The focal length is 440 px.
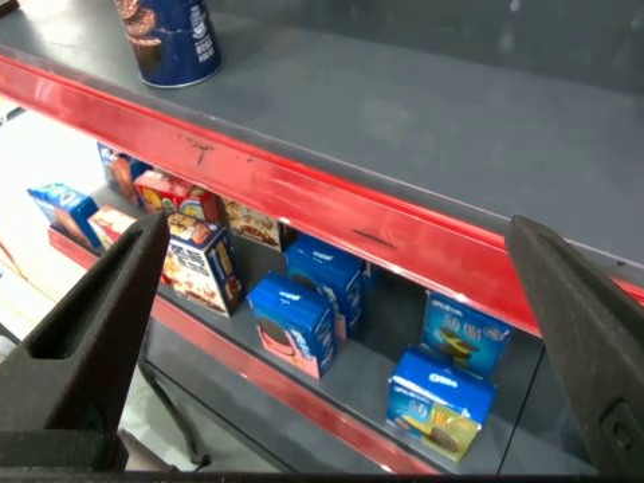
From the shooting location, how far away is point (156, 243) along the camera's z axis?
0.361 ft

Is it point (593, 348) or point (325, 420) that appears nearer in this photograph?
point (593, 348)

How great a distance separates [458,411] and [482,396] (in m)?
0.028

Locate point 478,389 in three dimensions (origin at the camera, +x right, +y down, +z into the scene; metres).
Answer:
(0.151, 0.144, 0.427)

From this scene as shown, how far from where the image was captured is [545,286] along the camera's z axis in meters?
0.105

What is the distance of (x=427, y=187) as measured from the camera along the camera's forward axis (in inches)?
9.35

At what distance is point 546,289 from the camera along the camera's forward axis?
104 mm

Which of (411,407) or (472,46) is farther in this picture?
(411,407)

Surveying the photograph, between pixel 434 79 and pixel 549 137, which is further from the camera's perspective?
pixel 434 79

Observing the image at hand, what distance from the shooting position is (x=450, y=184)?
0.780 ft

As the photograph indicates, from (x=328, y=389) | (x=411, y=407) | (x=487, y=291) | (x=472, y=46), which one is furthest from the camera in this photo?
(x=328, y=389)

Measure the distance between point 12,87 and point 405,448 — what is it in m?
0.570

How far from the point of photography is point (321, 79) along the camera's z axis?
320 millimetres

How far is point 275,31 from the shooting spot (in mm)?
380

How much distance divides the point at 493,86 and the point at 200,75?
214mm

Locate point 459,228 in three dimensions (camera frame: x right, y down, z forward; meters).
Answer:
(0.069, -0.006, 0.222)

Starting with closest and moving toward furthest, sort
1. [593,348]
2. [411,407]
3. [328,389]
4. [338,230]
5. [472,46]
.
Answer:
[593,348]
[338,230]
[472,46]
[411,407]
[328,389]

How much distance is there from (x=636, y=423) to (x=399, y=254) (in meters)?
0.174

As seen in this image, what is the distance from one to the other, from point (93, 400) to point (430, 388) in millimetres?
402

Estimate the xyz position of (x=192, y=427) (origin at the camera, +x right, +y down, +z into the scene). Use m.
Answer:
(-0.367, 0.527, 1.226)

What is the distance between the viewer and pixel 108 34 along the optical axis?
40.8 centimetres

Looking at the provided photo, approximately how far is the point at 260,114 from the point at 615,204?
8.46 inches

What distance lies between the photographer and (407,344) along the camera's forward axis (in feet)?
1.951
